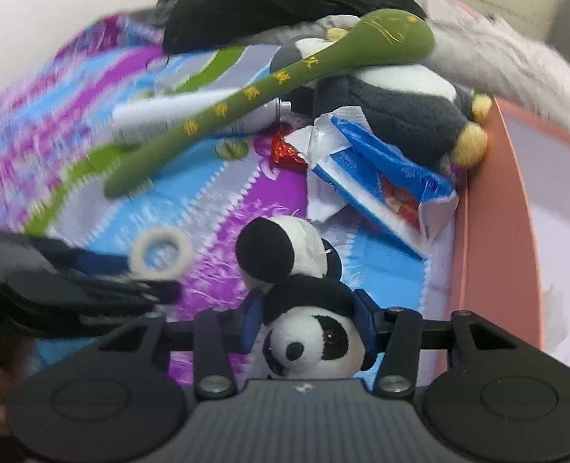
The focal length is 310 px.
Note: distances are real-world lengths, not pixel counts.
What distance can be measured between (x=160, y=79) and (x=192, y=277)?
0.395 m

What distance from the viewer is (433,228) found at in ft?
0.887

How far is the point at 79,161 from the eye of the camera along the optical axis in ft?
1.039

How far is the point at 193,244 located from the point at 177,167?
11.3cm

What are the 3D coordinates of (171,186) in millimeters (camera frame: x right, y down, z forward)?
(-123, -48, 313)

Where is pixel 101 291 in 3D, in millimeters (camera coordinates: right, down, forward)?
(-97, 32, 138)

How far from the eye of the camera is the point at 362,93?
308mm

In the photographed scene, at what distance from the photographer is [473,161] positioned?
25.9 centimetres

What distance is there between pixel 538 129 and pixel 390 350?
361mm

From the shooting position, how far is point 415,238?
269mm

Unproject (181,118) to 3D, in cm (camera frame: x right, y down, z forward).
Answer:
(-12.5, -13.4, 33.5)

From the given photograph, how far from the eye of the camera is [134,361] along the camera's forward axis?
0.067 meters

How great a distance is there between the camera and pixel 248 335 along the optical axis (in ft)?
0.350

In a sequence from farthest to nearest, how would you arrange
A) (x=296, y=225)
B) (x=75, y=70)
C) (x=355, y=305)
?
1. (x=75, y=70)
2. (x=296, y=225)
3. (x=355, y=305)

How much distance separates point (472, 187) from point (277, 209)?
206 mm

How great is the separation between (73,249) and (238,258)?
13.8 centimetres

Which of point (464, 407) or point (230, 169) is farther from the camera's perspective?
point (230, 169)

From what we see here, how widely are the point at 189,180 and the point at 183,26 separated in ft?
1.383

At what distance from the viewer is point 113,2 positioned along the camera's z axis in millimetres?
1068

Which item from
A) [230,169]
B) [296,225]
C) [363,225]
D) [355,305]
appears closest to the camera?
[355,305]

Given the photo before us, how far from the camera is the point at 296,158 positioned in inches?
12.81

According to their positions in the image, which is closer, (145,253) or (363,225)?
(145,253)

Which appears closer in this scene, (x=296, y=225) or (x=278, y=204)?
(x=296, y=225)
